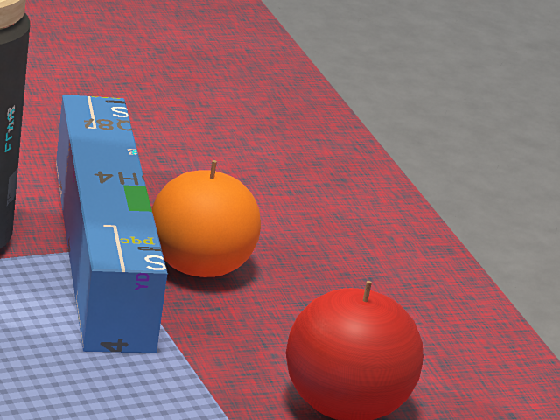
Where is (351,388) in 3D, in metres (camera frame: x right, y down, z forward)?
(0.033, 0.082, 0.757)

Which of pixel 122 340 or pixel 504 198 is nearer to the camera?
pixel 122 340

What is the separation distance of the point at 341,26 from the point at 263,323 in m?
2.89

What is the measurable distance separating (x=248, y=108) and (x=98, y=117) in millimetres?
183

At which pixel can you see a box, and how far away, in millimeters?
(108, 227), 825 millimeters

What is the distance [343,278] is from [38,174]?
19.6 cm

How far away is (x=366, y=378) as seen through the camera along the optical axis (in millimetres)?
756

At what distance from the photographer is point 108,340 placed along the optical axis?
0.81 meters

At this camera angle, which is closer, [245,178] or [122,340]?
[122,340]

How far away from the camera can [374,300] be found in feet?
2.54

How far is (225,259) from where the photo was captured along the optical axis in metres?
0.87

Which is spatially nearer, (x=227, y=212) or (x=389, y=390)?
(x=389, y=390)

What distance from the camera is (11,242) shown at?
2.933 feet

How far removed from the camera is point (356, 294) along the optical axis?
778mm

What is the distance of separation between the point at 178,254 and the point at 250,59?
0.34 metres

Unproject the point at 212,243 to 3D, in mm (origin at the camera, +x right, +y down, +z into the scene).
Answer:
(-36, 18, 860)

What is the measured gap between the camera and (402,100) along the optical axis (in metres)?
3.38

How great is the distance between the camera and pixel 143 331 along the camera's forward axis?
808 millimetres
